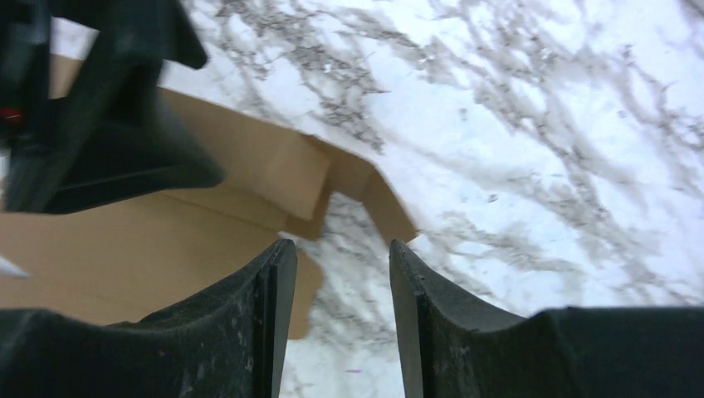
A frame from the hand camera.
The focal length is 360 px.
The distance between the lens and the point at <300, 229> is 0.299 metres.
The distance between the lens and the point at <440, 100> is 0.322 metres.
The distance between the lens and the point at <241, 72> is 0.315 metres.
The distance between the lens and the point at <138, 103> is 0.100 metres.
